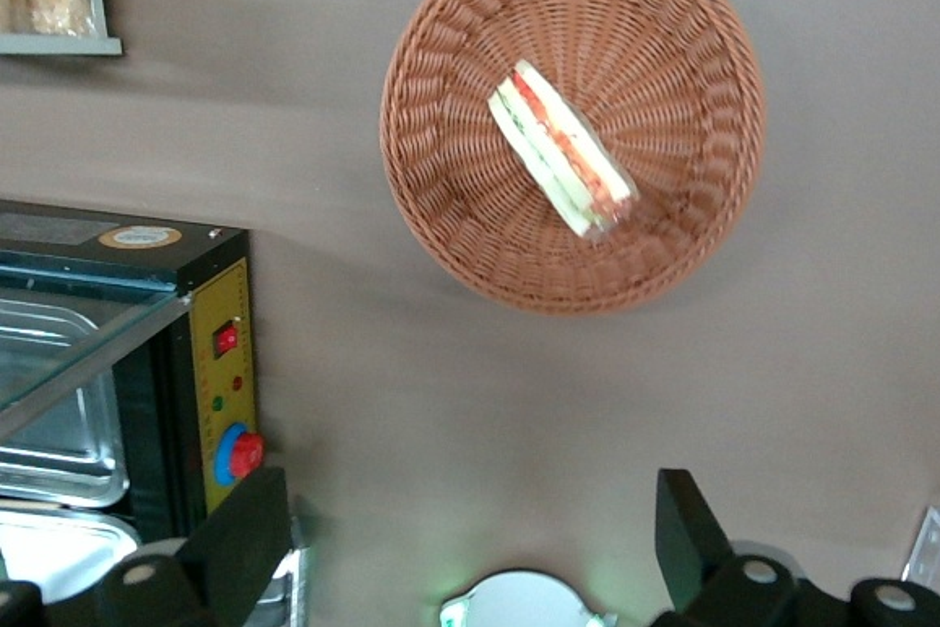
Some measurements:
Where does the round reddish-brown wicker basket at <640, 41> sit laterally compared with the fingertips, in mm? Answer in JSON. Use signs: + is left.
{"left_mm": -105}

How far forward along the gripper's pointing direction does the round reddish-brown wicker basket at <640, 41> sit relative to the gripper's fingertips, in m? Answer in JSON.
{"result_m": 0.362}

